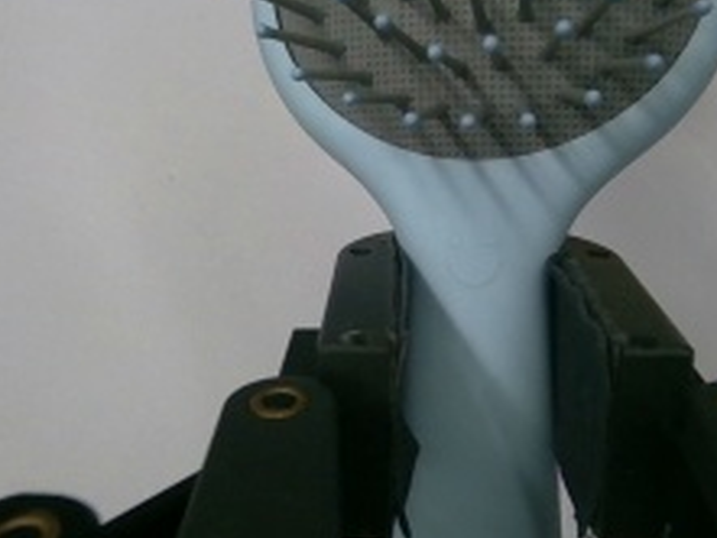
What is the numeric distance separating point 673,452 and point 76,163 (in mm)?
263

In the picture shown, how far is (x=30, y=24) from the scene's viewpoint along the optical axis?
30.5cm

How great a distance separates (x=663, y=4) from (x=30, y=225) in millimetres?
252

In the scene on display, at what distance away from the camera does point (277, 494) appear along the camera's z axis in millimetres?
56

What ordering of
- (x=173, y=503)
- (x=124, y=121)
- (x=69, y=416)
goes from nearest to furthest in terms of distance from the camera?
(x=173, y=503) < (x=69, y=416) < (x=124, y=121)

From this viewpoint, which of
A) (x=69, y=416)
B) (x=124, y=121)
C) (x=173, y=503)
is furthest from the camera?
(x=124, y=121)

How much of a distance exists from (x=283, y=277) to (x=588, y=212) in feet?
0.369

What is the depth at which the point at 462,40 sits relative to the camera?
0.083 metres

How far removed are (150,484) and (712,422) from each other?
8.29 inches

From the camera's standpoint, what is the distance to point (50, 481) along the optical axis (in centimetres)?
24.3

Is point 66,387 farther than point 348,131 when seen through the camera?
Yes

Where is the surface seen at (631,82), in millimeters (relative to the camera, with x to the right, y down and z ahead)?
(33, -22, 82)

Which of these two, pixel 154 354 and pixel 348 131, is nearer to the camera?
pixel 348 131

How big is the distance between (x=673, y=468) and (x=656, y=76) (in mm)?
45

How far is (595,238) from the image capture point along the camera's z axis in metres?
0.247

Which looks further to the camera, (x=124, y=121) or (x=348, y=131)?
(x=124, y=121)

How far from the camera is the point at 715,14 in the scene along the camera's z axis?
0.081m

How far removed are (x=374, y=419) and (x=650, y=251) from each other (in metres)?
0.202

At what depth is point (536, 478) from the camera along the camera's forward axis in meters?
0.081

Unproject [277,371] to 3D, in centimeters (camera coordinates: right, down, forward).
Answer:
(-2.7, 3.5, 24.6)

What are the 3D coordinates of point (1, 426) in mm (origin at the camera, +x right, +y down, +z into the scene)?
(-122, 54, 251)

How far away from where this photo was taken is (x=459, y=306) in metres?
0.085

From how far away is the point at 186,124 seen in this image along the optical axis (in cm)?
28.1
